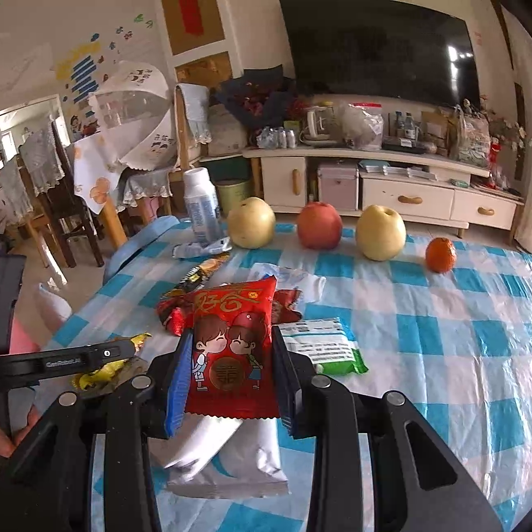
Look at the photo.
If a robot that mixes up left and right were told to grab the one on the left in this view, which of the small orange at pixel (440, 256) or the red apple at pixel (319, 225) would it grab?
The small orange

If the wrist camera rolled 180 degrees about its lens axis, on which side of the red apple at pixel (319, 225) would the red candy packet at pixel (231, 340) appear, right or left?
Right

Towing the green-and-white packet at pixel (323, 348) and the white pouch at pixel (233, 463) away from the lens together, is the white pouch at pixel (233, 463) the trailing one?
Yes

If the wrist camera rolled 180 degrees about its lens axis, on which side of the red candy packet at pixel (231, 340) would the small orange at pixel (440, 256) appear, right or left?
Left

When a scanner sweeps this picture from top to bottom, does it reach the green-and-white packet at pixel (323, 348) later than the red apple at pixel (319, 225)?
Yes

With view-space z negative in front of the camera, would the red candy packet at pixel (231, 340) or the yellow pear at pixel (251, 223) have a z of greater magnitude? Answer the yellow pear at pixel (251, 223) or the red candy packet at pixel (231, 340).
The yellow pear

